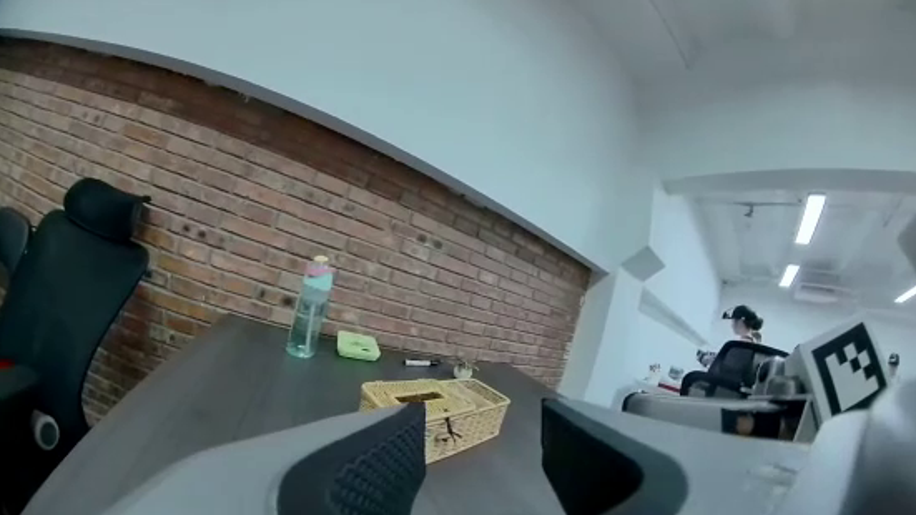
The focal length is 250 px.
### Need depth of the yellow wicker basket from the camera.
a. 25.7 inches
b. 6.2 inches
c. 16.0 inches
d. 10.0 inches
c. 16.0 inches

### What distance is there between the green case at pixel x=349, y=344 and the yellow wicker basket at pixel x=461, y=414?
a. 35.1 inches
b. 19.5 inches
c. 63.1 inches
b. 19.5 inches

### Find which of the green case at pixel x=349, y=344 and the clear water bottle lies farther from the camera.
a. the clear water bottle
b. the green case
b. the green case

